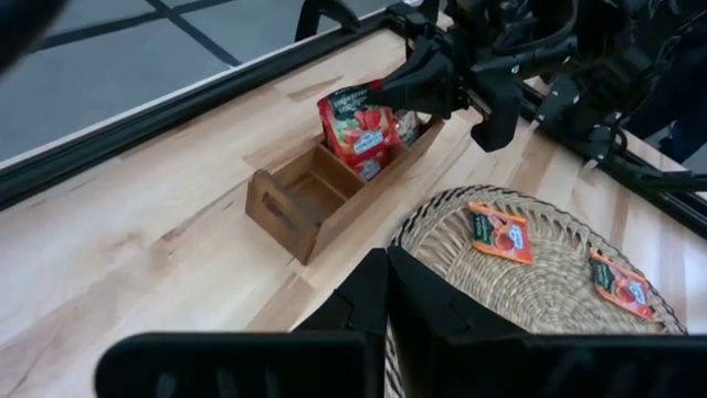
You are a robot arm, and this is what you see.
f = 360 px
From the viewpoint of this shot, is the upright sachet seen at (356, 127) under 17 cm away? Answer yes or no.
No

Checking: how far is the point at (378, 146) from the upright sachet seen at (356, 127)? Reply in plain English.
The point at (378, 146) and the upright sachet seen at (356, 127) sit about 3.3 cm from each other.

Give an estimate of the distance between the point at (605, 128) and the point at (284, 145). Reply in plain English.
The 3D distance between the point at (605, 128) and the point at (284, 145) comes to 52.1 cm.

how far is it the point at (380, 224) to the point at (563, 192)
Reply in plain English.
The straight-line distance between the point at (380, 224) and the point at (563, 192) is 30.9 cm.

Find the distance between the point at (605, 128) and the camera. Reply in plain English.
Looking through the camera, the point at (605, 128) is about 57.9 cm away.

